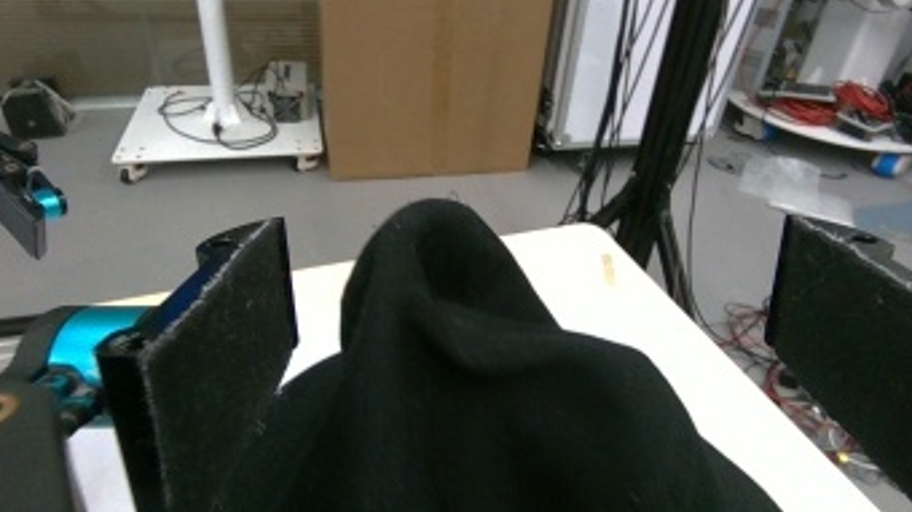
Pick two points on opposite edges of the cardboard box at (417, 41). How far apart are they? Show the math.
Real span ≈ 73.0 cm
Endpoints: (323, 41), (545, 41)
Span in pixels = 545 − 323 = 222 px
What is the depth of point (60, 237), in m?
1.663
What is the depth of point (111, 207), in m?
1.806
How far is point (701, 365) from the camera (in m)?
0.552
